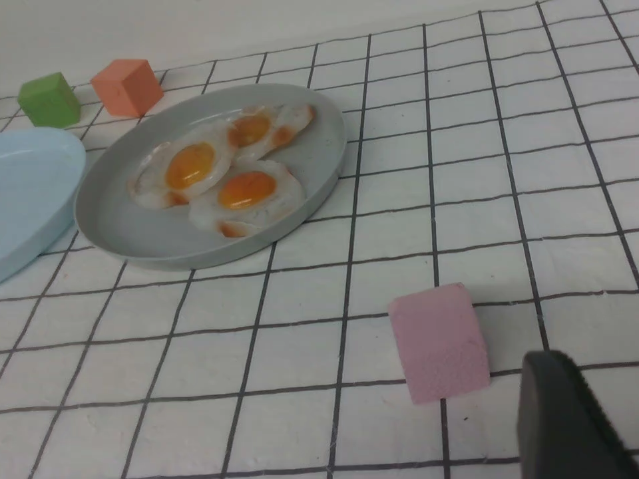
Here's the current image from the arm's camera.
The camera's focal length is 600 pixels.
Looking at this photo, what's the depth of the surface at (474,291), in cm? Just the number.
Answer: 29.9
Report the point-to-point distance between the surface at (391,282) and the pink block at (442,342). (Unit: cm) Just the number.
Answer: 7.9
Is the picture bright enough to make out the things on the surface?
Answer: Yes, the scene is lit well enough to see everything on the surface clearly.
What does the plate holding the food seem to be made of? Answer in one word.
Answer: Plastic
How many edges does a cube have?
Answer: A cube has twelve edges.
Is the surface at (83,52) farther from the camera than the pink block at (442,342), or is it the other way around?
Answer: surface at (83,52)
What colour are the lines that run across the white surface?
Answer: The lines on the white surface are black.
